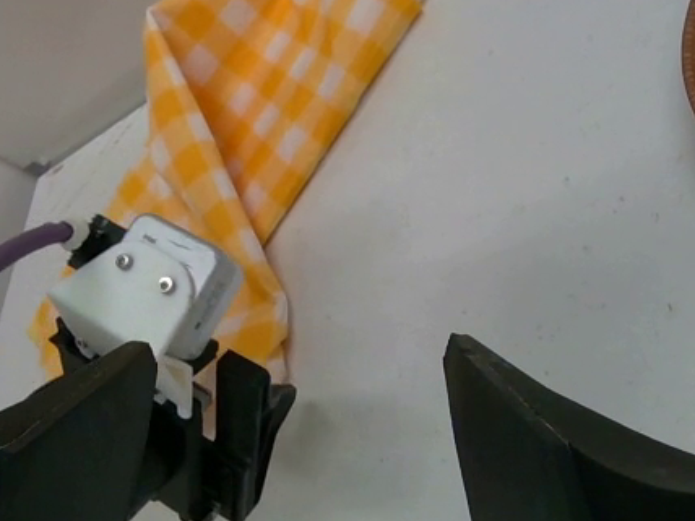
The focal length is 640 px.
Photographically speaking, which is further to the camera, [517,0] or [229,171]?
[229,171]

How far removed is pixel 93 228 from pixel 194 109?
27.3cm

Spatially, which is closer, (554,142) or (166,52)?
(554,142)

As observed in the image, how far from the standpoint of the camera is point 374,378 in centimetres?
36.1

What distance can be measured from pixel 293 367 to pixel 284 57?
0.832ft

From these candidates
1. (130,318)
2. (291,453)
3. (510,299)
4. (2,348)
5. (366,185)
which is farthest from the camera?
(2,348)

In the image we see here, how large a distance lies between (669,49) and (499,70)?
95mm

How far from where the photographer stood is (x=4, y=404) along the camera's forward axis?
2.179 feet

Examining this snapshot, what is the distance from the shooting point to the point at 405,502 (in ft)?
1.055

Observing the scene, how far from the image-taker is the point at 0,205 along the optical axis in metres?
0.874

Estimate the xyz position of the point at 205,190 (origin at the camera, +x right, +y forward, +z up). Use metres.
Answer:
(-0.102, 0.457, 0.050)

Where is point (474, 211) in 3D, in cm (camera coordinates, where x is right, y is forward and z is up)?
(7.0, 35.9, 2.7)

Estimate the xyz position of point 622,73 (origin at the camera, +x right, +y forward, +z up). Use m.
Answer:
(0.140, 0.333, 0.095)

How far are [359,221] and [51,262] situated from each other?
460mm

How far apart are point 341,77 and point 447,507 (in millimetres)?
293

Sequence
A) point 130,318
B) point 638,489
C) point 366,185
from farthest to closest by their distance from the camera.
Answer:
point 366,185
point 130,318
point 638,489

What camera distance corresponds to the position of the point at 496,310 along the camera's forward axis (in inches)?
12.88

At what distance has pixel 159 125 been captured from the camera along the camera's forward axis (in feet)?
1.616

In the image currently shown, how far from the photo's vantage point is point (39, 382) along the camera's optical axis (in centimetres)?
62.5

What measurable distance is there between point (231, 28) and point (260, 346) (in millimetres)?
280

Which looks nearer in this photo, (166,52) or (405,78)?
(405,78)

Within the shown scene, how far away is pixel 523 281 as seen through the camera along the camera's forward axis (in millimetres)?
323

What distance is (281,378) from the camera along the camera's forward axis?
39.8cm
